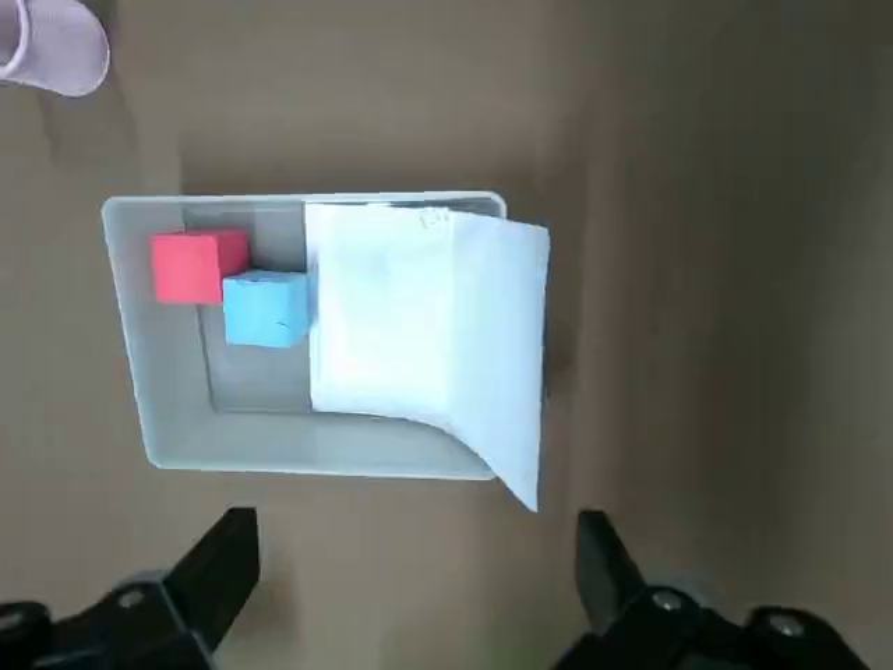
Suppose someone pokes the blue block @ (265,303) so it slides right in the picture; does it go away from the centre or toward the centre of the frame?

toward the centre

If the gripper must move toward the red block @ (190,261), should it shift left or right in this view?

left

